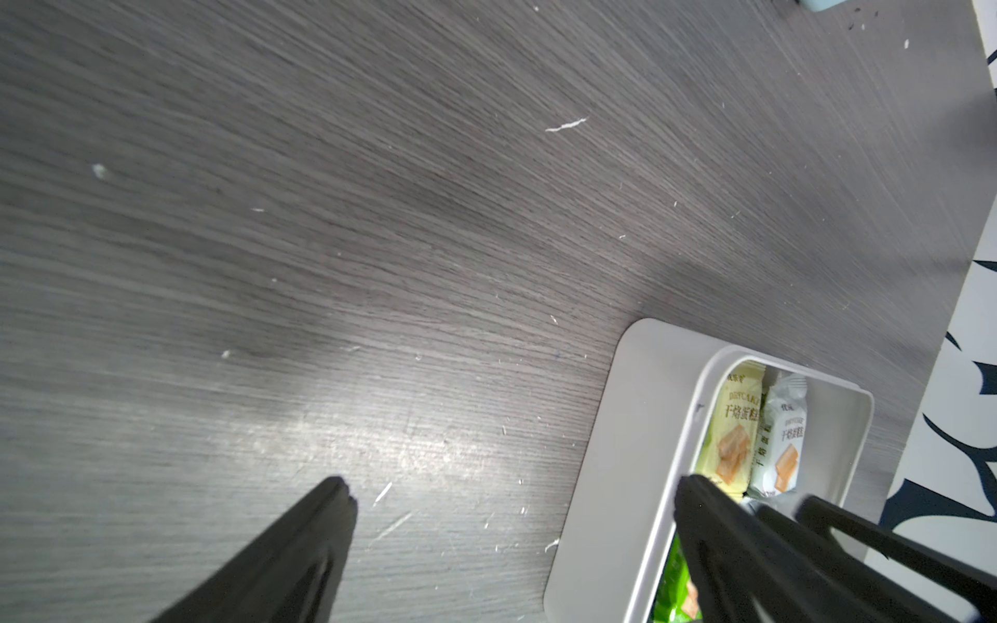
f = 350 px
The distance from the gripper fingertips to the green packet is what? No need to be exact.

0.19 m

Tell me whether the jaws would still fall short of the storage box at (673, 364) once pushed 0.12 m along their axis.

No

How far do I need to slide sideways to line up with the storage box at (673, 364)? No need to be exact.

Right 0.08 m

